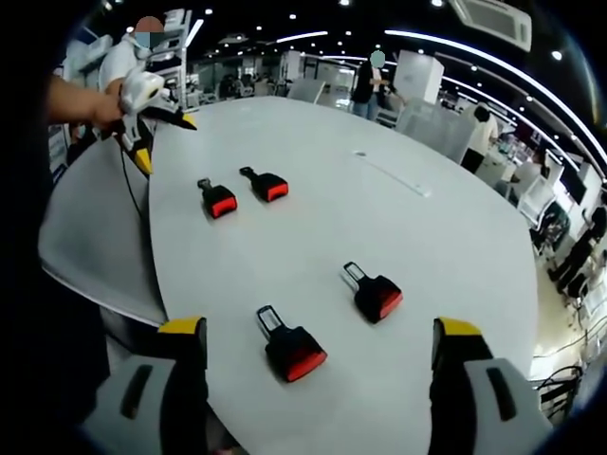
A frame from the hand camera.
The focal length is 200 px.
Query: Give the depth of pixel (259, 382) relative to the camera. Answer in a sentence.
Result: Looking through the camera, pixel (259, 382) is about 6.3 inches away.
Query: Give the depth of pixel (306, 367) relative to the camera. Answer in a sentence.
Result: Looking through the camera, pixel (306, 367) is about 6.3 inches away.
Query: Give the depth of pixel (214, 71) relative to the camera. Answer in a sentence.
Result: Looking through the camera, pixel (214, 71) is about 148.3 inches away.
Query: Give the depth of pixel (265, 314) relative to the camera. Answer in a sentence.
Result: Looking through the camera, pixel (265, 314) is about 8.5 inches away.
